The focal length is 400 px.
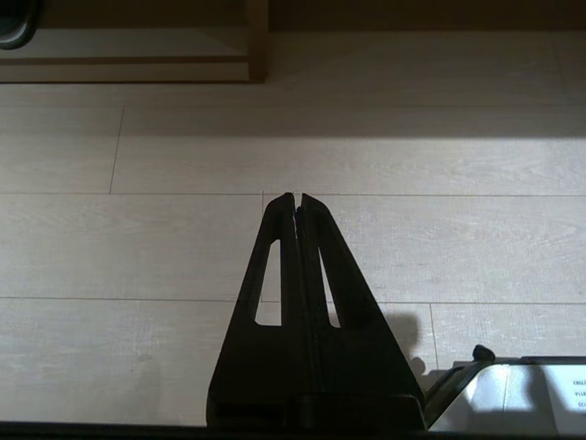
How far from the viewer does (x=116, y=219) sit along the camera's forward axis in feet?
2.303

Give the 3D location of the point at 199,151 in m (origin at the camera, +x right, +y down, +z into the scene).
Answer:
(-0.182, -0.133, 0.757)

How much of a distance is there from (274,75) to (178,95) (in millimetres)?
202

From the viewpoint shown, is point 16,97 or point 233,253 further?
point 16,97

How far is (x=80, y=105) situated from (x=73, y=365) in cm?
50.5

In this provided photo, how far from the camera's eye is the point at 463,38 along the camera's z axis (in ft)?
2.879

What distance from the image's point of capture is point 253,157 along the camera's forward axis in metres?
0.759

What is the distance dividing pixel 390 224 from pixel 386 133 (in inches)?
7.37

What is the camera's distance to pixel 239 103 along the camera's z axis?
0.798 meters

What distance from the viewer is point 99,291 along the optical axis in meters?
0.656

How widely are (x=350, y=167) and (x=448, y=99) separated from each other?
25.7 cm

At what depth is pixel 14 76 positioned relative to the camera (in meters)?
0.762

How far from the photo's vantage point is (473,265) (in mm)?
711

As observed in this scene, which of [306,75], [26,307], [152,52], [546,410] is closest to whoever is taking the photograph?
[546,410]

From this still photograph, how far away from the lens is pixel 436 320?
675mm

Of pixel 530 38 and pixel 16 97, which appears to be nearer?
pixel 16 97

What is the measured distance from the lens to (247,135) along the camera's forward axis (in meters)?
0.774

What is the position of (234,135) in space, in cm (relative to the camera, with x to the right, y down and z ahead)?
(-11.8, -16.5, 77.3)

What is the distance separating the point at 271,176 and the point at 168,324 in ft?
1.054

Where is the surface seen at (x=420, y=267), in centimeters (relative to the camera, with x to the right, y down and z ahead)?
(21.8, 8.2, 70.5)

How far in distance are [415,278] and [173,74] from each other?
601mm

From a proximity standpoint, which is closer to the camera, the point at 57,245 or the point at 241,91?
the point at 57,245

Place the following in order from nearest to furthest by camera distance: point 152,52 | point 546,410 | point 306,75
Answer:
point 546,410, point 152,52, point 306,75
